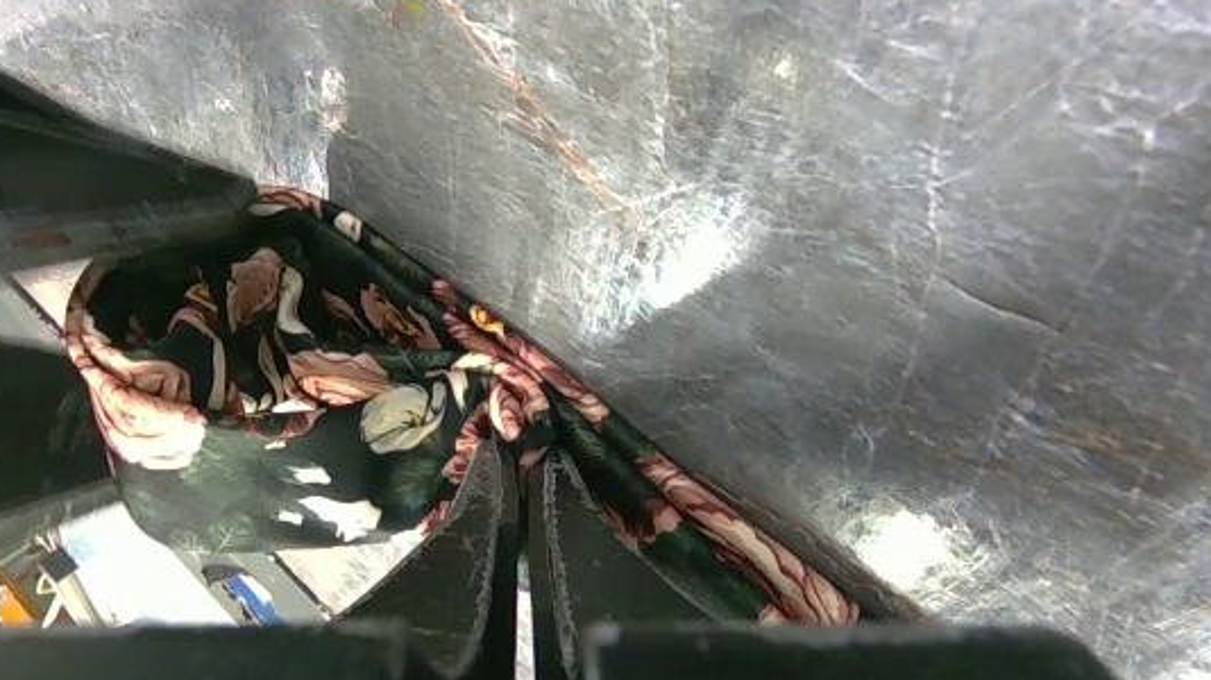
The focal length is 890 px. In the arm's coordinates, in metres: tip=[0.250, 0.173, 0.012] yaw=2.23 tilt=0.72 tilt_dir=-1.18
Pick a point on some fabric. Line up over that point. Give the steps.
Fabric: pixel (298, 388)
Spot straight below the gripper: (555, 440)
Offset right in the picture ~ -0.031 m
Offset up in the picture ~ 0.014 m
Picture right, in the arm's axes = (cos(yaw), sin(yaw)) = (cos(2.23), sin(2.23)) = (-0.612, 0.790)
Picture up, in the arm's axes = (-sin(yaw), cos(yaw)) = (-0.790, -0.612)
Move = offset right * picture right + offset up * picture up = -0.031 * (-0.612, 0.790) + 0.014 * (-0.790, -0.612) = (0.008, -0.033) m
Goal = tip + move = (0.250, 0.173) + (0.008, -0.033) = (0.258, 0.140) m
Length of the move = sqrt(0.008**2 + (-0.033)**2) = 0.034 m
Lined up to begin with (within 0.02 m)? 0.034 >= 0.02, so no
